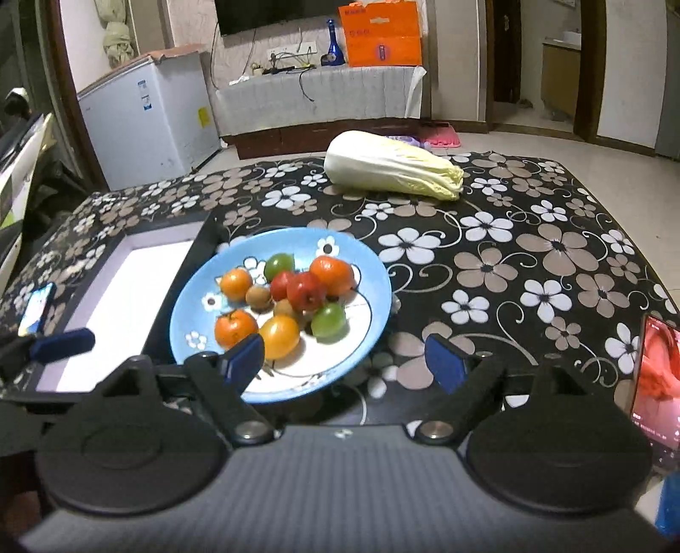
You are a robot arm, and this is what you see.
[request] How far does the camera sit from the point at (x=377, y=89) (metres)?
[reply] 1.54
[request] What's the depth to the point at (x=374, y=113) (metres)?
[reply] 1.64
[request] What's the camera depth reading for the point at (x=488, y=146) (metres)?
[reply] 1.78
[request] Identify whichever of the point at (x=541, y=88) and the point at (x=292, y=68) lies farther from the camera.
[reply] point at (x=541, y=88)
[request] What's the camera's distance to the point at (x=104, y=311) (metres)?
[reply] 0.32
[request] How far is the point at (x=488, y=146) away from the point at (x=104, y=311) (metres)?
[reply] 2.07
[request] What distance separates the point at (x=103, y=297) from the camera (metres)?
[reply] 0.34
